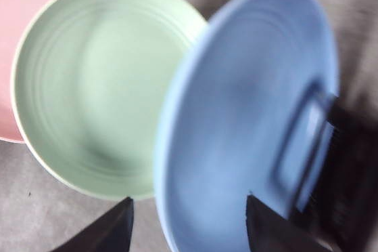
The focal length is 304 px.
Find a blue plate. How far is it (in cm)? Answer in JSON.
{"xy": [250, 134], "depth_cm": 23.9}
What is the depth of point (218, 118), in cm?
20.8
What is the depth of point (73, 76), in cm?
28.4
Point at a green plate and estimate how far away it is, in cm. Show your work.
Pixel: (95, 87)
Edges: (15, 56), (162, 101)
Size in the image = sqrt((162 - 15)**2 + (101 - 56)**2) = 154 px
Real size ~ 13.7 cm
Distance = focal length * real size / size in the image = 304 * 13.7 / 154 = 27.0 cm
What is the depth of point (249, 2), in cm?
16.9
